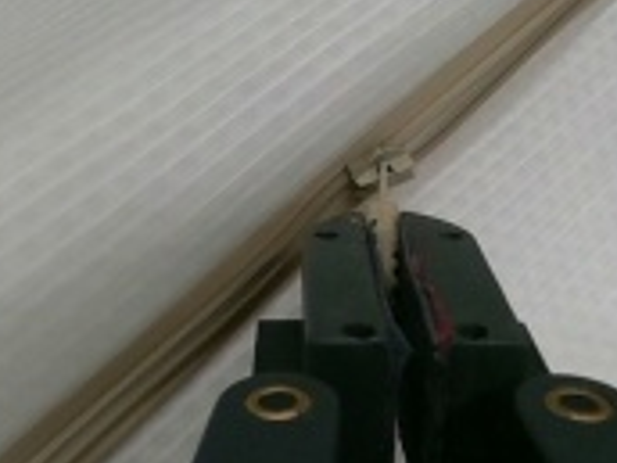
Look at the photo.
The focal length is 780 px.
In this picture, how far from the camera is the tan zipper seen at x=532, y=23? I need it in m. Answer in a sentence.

The depth at the tan zipper seen at x=532, y=23 is 0.168 m.

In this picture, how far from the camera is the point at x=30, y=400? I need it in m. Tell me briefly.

The depth at the point at x=30, y=400 is 0.110 m.

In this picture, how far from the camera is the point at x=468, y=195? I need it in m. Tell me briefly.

The depth at the point at x=468, y=195 is 0.146 m.

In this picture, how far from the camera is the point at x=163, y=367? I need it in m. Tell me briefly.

The depth at the point at x=163, y=367 is 0.118 m.

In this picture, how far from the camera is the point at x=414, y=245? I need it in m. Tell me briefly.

The depth at the point at x=414, y=245 is 0.098 m.

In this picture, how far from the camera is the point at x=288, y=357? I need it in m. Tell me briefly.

The depth at the point at x=288, y=357 is 0.087 m.

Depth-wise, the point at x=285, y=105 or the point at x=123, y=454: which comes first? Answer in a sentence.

Between the point at x=123, y=454 and the point at x=285, y=105, the nearer to the camera turns out to be the point at x=123, y=454.

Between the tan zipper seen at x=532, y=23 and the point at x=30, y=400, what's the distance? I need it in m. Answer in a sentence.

distance from the tan zipper seen at x=532, y=23 to the point at x=30, y=400 is roughly 0.126 m

